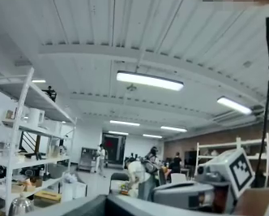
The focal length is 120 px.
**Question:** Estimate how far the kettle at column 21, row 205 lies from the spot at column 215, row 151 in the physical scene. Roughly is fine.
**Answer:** Approx. 18 ft.

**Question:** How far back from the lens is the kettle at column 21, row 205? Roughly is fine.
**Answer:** Approx. 1 ft.

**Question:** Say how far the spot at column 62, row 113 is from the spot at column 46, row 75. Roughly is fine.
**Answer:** Approx. 3 ft.

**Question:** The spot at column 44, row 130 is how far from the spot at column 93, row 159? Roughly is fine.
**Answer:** Approx. 13 ft.

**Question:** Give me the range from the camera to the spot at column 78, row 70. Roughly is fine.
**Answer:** Approx. 8 ft.

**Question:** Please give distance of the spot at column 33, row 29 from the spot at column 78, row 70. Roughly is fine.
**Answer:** Approx. 4 ft.

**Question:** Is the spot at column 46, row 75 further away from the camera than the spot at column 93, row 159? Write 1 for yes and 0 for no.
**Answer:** 0

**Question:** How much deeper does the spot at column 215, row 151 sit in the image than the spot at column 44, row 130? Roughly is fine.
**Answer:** Approx. 10 ft.

